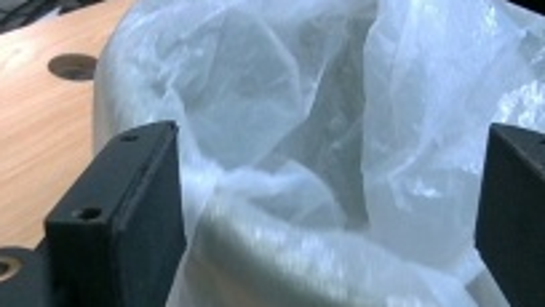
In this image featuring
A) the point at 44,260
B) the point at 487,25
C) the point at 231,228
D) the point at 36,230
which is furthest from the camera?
the point at 36,230

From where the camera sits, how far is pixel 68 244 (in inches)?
3.05

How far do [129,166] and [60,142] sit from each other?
37.5 centimetres

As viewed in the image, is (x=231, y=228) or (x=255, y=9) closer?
(x=231, y=228)

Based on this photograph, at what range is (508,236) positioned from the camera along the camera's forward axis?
0.333 ft

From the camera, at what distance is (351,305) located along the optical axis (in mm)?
111

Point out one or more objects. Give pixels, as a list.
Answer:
- translucent bag (375,118)

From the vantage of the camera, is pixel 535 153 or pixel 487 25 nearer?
pixel 535 153

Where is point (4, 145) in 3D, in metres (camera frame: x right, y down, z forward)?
(-0.194, -0.005, 0.428)

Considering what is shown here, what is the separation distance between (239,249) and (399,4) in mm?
124

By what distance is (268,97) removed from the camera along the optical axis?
0.639ft

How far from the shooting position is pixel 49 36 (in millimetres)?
569

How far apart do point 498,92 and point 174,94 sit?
120 millimetres

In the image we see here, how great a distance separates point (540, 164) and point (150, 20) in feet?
0.431

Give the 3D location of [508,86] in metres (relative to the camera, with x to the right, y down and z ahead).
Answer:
(0.090, -0.025, 0.218)

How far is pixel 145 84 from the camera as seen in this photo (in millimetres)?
170

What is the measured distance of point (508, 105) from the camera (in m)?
0.214

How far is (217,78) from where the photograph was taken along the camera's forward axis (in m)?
0.190
